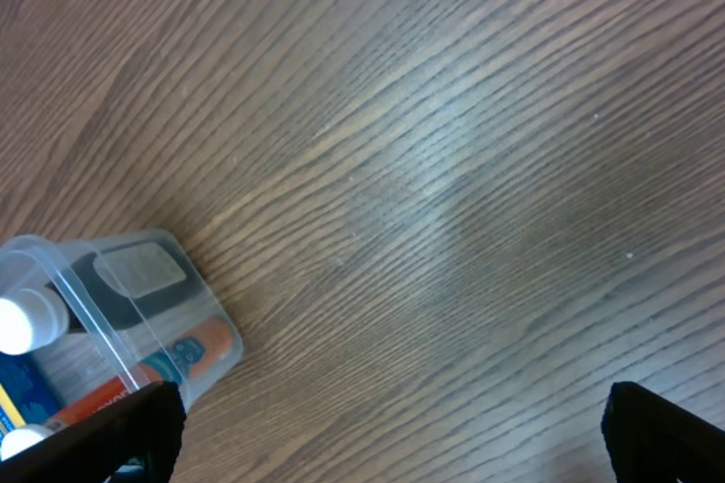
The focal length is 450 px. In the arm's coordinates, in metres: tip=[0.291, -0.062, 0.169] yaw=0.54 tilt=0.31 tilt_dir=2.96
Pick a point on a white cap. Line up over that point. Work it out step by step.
White cap: at (25, 316)
Going straight down, the gripper lands at: (458, 238)
Gap right in the picture ≈ -0.192 m
Gap up in the picture ≈ -0.025 m
Picture right, in the arm's axes = (cos(yaw), sin(yaw)) = (cos(0.54), sin(0.54)) = (0.858, 0.514)
Picture up, in the arm's axes = (-sin(yaw), cos(yaw)) = (-0.514, 0.858)
Move = gap right · picture right + gap up · picture up = -0.192 · (0.858, 0.514) + (-0.025) · (-0.514, 0.858) = (-0.152, -0.120) m
New position = tip + move = (0.291, -0.062) + (-0.152, -0.120) = (0.139, -0.182) m
Distance to move = √((-0.152)² + (-0.120)²) = 0.194 m
Lined up before the move (within 0.02 m)? 0.194 ≥ 0.02, so no
